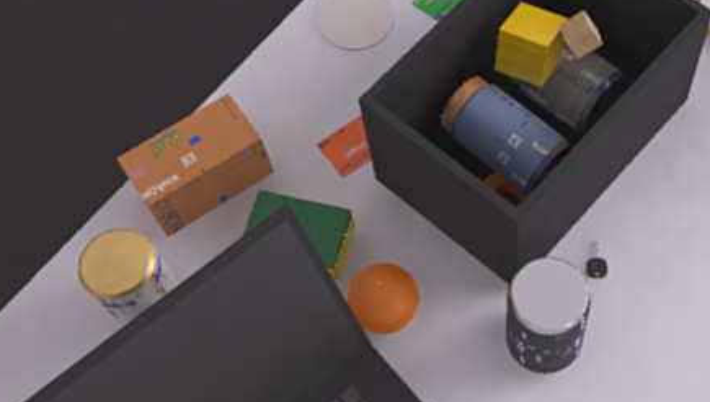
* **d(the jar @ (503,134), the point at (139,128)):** 115 centimeters
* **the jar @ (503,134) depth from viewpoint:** 112 centimeters
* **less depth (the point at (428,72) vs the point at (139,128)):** the point at (428,72)
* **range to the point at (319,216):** 117 centimeters
